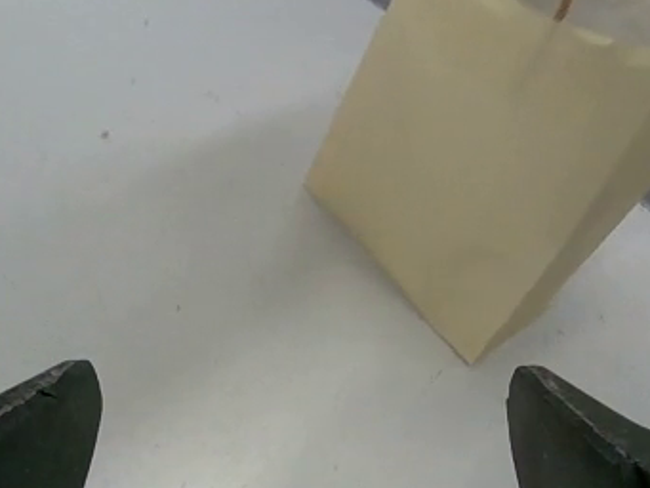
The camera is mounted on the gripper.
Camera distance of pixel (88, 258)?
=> The scene depth at pixel (88, 258) is 20.9 in.
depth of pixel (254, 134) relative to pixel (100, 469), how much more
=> Measured from the camera, pixel (254, 134) sits behind pixel (100, 469) by 8.9 in.
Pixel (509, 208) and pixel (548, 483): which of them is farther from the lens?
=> Of pixel (509, 208) and pixel (548, 483), the one with the larger depth is pixel (509, 208).
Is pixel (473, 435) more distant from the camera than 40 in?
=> no
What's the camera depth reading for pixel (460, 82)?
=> Seen from the camera, pixel (460, 82) lies at a depth of 18.9 in.
